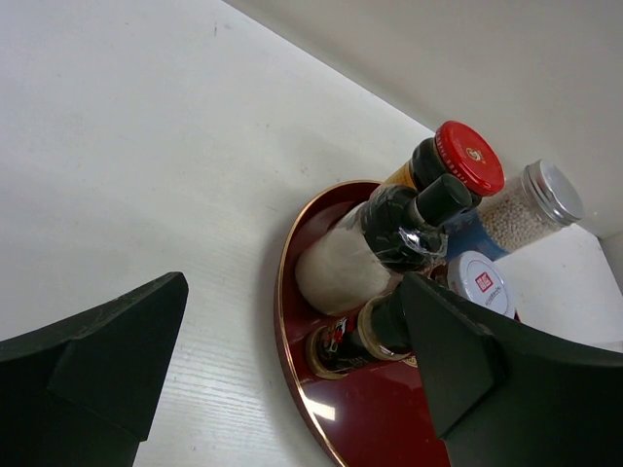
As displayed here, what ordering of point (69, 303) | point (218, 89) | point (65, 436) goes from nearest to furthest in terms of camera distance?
point (65, 436) → point (69, 303) → point (218, 89)

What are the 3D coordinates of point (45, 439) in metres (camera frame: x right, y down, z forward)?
(-0.049, 0.038, 0.071)

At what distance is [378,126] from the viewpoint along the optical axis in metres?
0.504

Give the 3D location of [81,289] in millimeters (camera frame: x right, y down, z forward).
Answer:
(-136, 31, 230)

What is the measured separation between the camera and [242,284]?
0.949 ft

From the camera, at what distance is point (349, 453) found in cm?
26.2

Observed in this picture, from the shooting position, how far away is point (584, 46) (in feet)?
1.609

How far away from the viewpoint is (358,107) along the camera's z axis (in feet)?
1.645

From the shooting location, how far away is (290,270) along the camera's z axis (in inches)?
12.25

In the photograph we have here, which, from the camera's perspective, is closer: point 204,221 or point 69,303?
point 69,303

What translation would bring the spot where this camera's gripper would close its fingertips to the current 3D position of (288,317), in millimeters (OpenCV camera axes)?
(-7, 44, 142)

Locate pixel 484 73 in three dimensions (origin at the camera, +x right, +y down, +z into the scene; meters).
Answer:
(0.257, -0.237, 0.537)

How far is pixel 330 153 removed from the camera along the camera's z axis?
42.2 cm

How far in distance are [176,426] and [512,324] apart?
0.203 m

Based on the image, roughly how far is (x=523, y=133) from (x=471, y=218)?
37.7 cm

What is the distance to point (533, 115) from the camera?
58.4 cm

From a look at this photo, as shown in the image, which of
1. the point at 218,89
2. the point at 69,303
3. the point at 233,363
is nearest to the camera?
the point at 69,303

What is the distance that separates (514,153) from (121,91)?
61.5 centimetres

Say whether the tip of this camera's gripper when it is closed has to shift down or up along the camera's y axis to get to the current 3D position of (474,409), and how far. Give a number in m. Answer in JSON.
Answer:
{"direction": "down", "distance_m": 0.023}

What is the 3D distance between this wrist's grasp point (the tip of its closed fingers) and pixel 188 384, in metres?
0.133

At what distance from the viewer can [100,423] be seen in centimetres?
8.9

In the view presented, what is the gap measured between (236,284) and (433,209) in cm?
15.1

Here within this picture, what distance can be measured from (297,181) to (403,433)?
238 mm

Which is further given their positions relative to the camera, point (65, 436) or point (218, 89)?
point (218, 89)

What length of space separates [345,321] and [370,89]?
0.430 metres

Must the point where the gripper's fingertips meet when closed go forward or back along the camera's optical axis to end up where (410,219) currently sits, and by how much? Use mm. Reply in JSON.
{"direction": "forward", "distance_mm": 83}

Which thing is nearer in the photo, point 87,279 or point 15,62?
point 87,279
